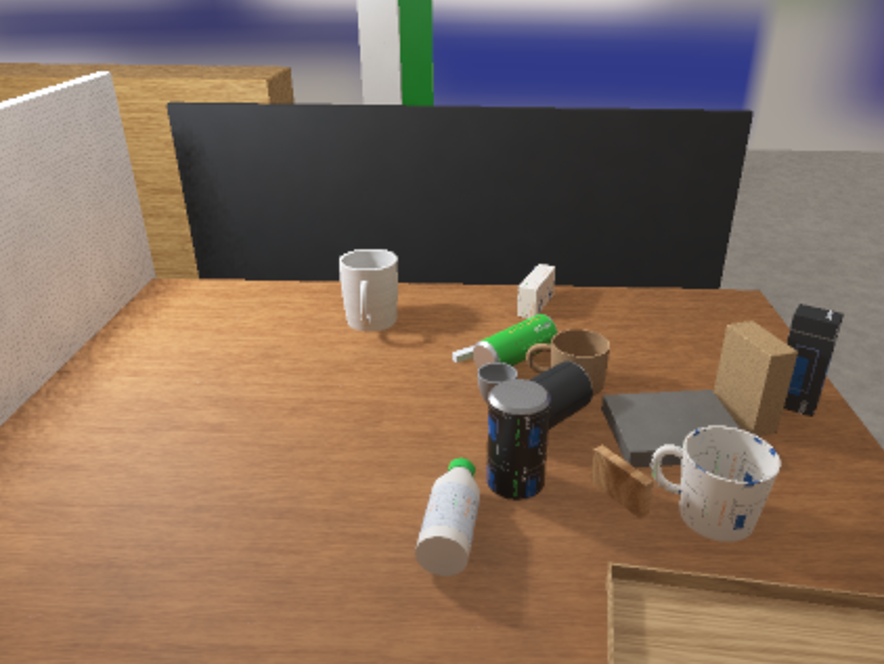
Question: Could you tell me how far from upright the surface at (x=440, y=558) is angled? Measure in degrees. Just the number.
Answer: 0

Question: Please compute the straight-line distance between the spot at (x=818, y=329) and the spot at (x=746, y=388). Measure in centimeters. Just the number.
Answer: 11

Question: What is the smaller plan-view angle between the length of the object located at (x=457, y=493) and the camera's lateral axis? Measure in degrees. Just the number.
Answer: 80

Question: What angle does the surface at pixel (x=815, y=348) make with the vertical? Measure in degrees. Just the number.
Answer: 0

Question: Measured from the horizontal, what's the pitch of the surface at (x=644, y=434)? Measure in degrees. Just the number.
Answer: 0

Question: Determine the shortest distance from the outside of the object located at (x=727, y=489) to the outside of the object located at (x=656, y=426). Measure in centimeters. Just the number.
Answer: 5

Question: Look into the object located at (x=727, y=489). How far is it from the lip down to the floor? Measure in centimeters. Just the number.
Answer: 8

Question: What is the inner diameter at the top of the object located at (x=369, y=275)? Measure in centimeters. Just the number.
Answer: 8

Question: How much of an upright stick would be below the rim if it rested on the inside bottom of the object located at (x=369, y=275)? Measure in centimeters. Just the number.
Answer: 11

